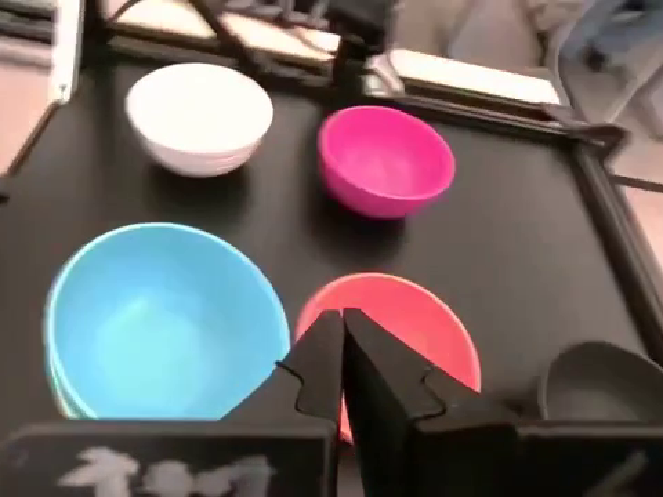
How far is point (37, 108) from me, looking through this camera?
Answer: 161.0 centimetres
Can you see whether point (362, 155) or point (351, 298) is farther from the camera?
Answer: point (362, 155)
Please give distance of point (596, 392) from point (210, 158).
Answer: 43.0 centimetres
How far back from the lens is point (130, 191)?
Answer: 47.3 centimetres
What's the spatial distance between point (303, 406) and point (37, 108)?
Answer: 199.1 centimetres
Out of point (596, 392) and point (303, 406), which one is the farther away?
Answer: point (596, 392)
